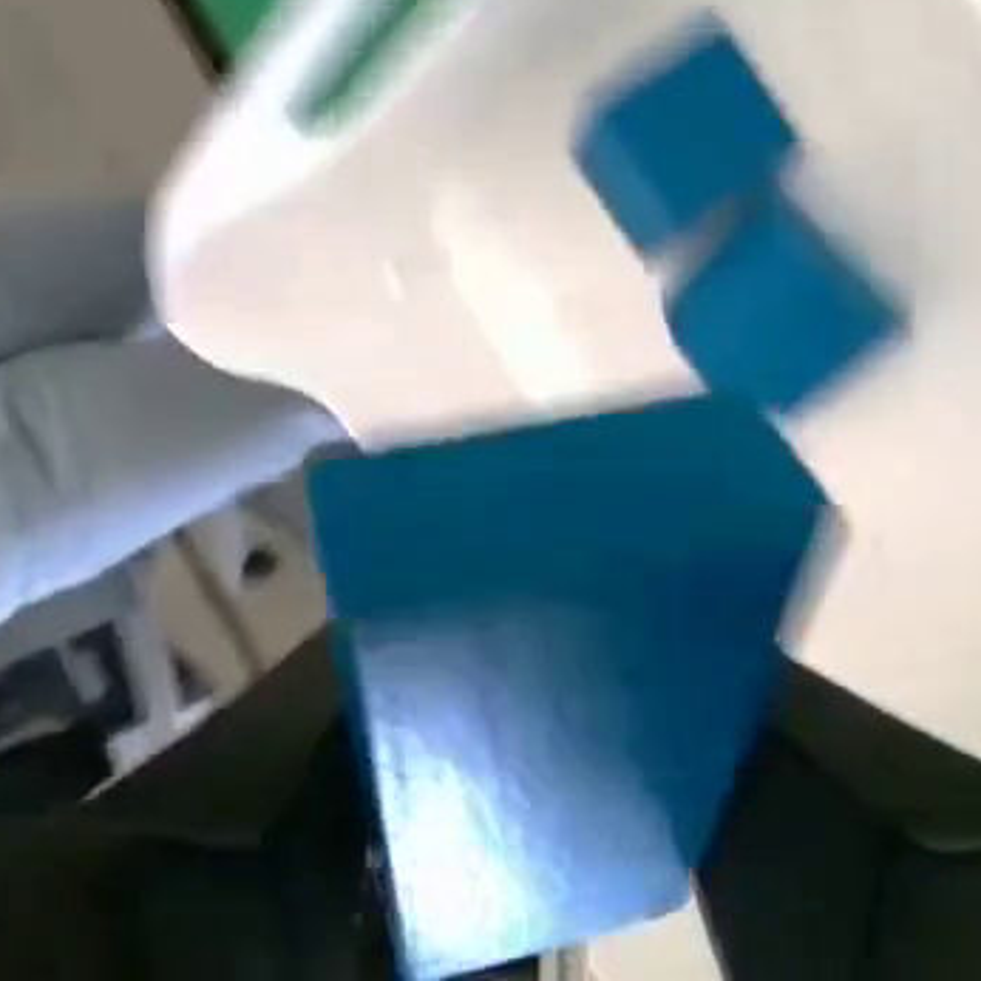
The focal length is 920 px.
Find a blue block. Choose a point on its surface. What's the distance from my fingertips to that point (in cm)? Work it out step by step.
Where the fingertips would meet: pixel (510, 633), depth ≈ 10.9 cm
Blue block: pixel (565, 559), depth ≈ 5.5 cm
Forward = object depth − fingertip depth = 5.5 − 10.9 = -5.4 cm
Right of the fingertips ≈ -0.2 cm
Down from the fingertips ≈ -1.4 cm
Total distance = √(forward² + right² + down²) = √((-5.4)² + (-0.2)² + (-1.4)²) = 5.6 cm
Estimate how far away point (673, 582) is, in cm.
5.7
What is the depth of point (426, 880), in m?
0.077
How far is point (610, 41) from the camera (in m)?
0.189
